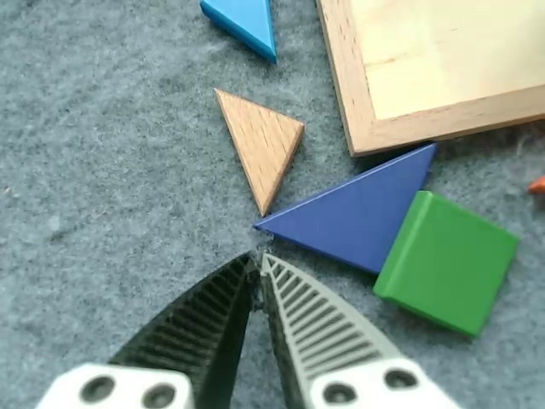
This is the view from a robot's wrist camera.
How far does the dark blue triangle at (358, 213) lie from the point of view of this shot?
12.6 cm
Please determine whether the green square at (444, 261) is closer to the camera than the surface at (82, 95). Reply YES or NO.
YES
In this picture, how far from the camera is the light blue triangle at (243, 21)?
13.6 cm
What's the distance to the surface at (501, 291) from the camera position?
12.8 cm
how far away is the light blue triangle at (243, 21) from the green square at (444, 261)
10.4 cm
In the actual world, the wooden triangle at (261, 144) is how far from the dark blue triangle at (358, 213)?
4.0 cm
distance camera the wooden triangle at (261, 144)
13.2 cm
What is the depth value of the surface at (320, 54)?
14.0 cm
